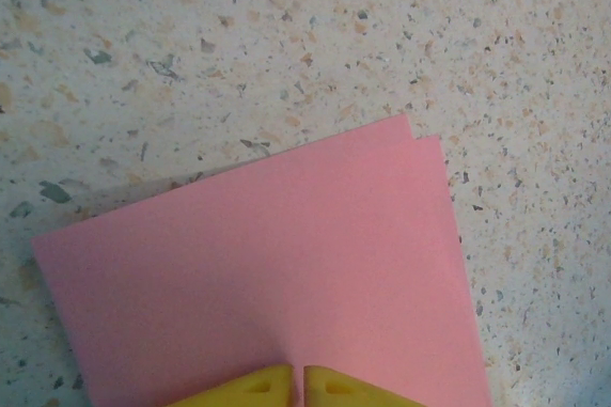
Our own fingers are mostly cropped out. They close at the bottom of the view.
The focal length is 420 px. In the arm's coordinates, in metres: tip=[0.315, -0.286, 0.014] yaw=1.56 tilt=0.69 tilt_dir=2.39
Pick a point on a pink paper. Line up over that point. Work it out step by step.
Pink paper: at (314, 254)
Where the gripper would land: (291, 385)
Error right in the picture ≈ 0.006 m
Error up in the picture ≈ 0.030 m
Picture right, in the arm's axes = (cos(yaw), sin(yaw)) = (cos(1.56), sin(1.56)) = (0.011, 1.000)
Picture up, in the arm's axes = (-sin(yaw), cos(yaw)) = (-1.000, 0.011)
Move = error right × picture right + error up × picture up = 0.006 × (0.011, 1.000) + 0.030 × (-1.000, 0.011) = (-0.030, 0.006) m
New position = tip + move = (0.315, -0.286) + (-0.030, 0.006) = (0.285, -0.280) m
Distance to move = √((-0.030)² + 0.006²) = 0.031 m
Already lined up (within 0.02 m)? 0.031 ≥ 0.02, so no
